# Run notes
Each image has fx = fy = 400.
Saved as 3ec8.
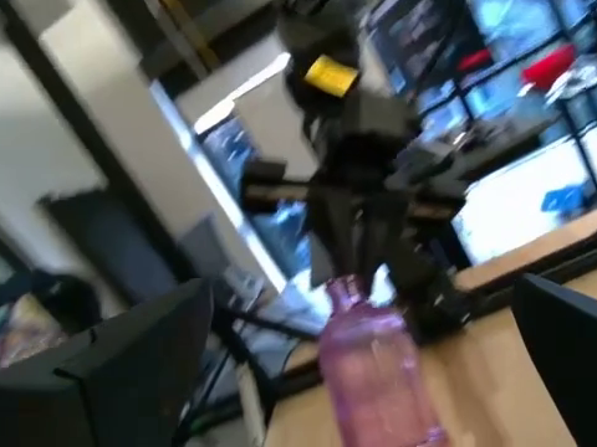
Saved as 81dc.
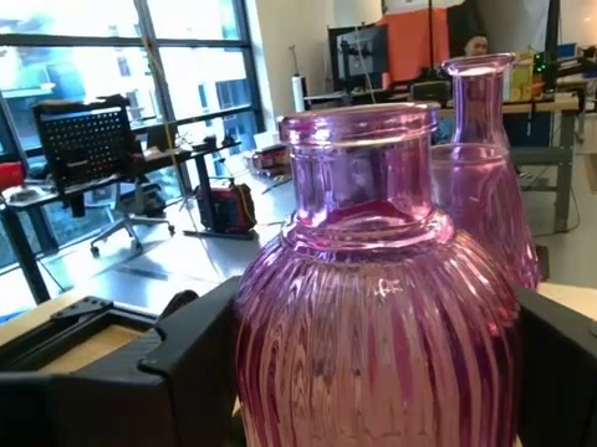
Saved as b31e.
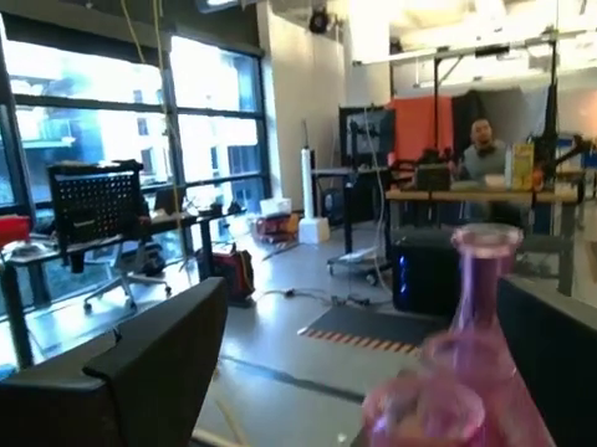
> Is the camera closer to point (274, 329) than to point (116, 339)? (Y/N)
N
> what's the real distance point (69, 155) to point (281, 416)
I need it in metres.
From point (69, 155) to point (281, 416) it is 2.96 m.
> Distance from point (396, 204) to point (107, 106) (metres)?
The distance separating point (107, 106) and point (396, 204) is roughly 2.78 m.
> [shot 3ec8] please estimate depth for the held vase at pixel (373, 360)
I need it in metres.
Along the camera's viewing axis, the held vase at pixel (373, 360) is 0.23 m out.
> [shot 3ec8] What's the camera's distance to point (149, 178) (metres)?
Point (149, 178) sits 3.79 m from the camera.
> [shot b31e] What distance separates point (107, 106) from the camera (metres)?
The range from the camera to point (107, 106) is 3.81 m.
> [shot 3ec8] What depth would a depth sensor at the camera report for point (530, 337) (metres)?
The distance between the lens and point (530, 337) is 0.09 m.
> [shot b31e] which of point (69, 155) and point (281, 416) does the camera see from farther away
Of the two, point (69, 155) and point (281, 416), the farther is point (69, 155).
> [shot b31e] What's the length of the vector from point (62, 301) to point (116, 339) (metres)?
As the crow flies, point (62, 301) to point (116, 339) is 3.86 m.
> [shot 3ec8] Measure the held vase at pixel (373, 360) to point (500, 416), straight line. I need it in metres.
A straight line from the held vase at pixel (373, 360) to point (500, 416) would be 0.38 m long.
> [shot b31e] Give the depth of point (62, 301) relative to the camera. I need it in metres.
Looking through the camera, point (62, 301) is about 3.39 m away.
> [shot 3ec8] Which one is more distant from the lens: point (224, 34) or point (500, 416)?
Of point (224, 34) and point (500, 416), the camera is farther from point (224, 34).
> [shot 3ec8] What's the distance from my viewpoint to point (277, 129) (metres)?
Measured from the camera, point (277, 129) is 3.63 m away.
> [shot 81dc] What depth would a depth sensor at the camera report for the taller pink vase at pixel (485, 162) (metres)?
By my estimate, the taller pink vase at pixel (485, 162) is 0.18 m from the camera.
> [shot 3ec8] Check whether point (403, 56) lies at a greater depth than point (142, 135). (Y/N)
N
